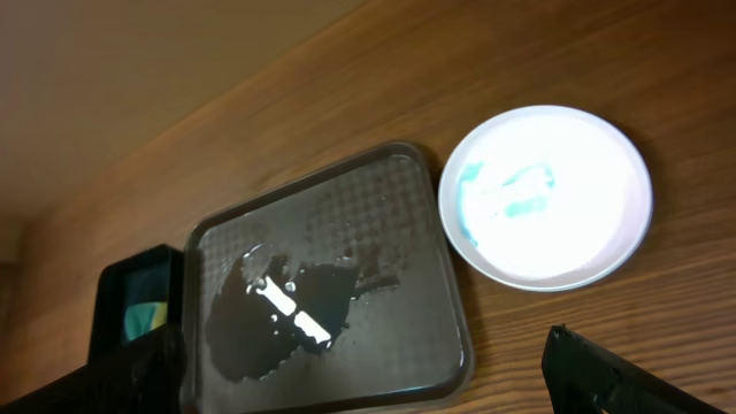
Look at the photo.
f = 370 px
<question>hey which is further back, the spot at <238, 163> or the dark grey tray at <380, 196></question>
<answer>spot at <238, 163></answer>
<question>Which one is farther, camera-wise: the spot at <155, 283> or the plate at <546, 196>?</question>
<answer>spot at <155, 283></answer>
<question>Between the spot at <610, 128> and the spot at <596, 35>, which is nearer the lens?</question>
<answer>spot at <610, 128></answer>
